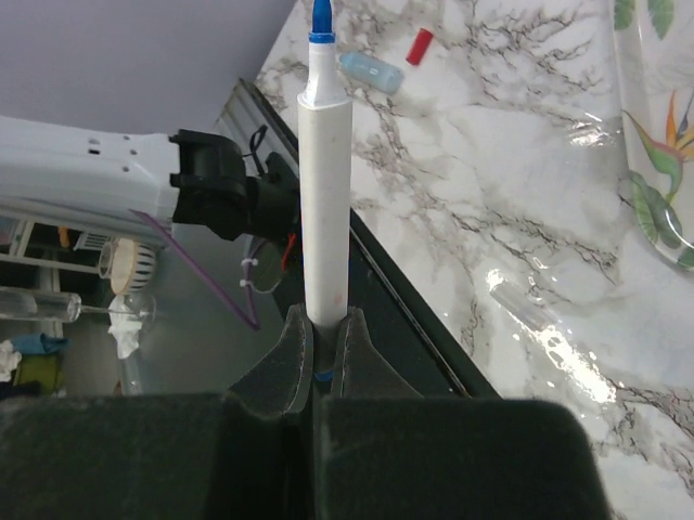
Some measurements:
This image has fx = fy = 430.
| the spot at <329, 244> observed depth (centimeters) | 10.9 |
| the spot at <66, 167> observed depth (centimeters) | 33.1 |
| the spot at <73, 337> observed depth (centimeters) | 258.2 |
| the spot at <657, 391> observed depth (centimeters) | 23.3 |
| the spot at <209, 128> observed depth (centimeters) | 69.2 |
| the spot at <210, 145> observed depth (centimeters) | 40.0 |
